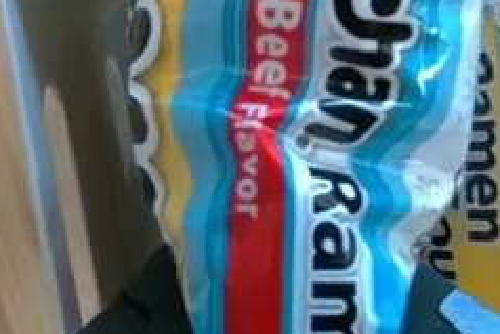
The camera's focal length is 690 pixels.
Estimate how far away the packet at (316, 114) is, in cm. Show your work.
Real size ≈ 3.3 cm
Endpoints: (131, 106), (467, 122)
Size in the image = sqrt((467 - 131)^2 + (122 - 106)^2) = 336 px
Depth = focal length * real size / size in the image = 690 * 3.3 / 336 = 6.8 cm
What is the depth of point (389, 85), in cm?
6.5
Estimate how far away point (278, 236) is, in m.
0.061
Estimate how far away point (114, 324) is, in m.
0.068
